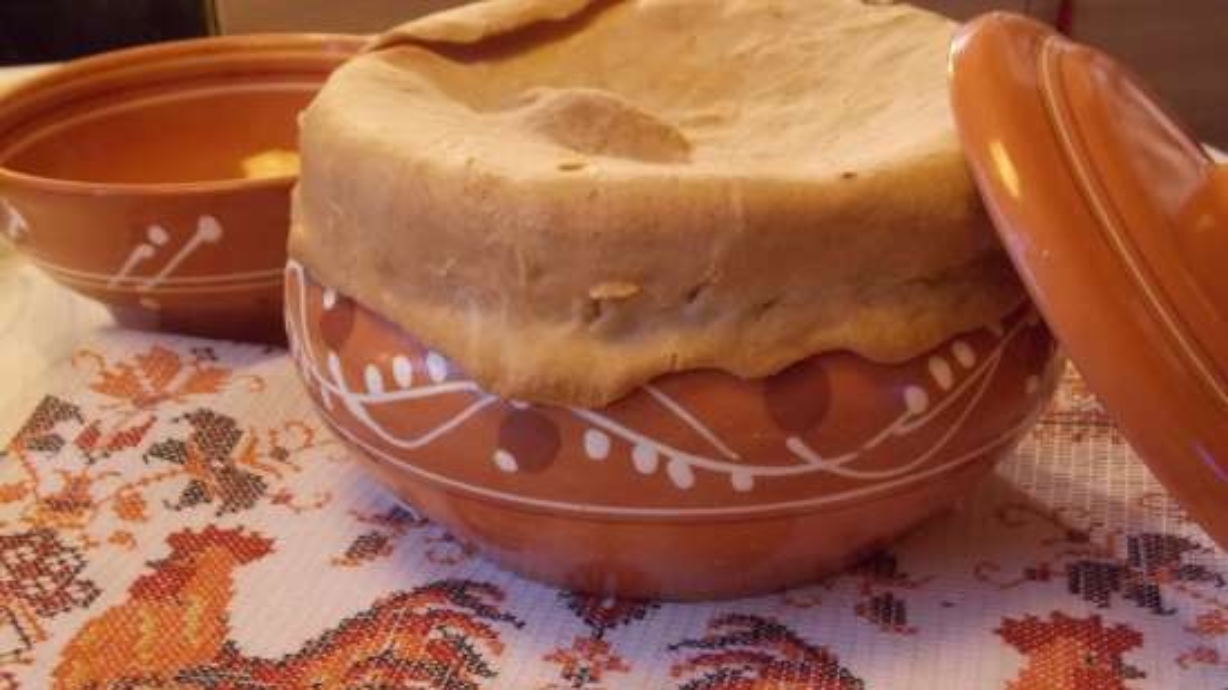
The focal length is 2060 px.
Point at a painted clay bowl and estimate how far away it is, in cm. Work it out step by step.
Location: (675, 449)
Edge pixels: (320, 409), (996, 456)
Apparent size = √((996 − 320)² + (456 − 409)²) = 678 px
Actual size ≈ 21.0 cm
Distance from the camera = focal length × actual size / apparent size = 2060 × 21.0 / 678 = 63.8 cm
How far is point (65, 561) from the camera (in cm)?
70.7
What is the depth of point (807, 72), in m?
0.76
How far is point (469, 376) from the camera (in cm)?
62.1
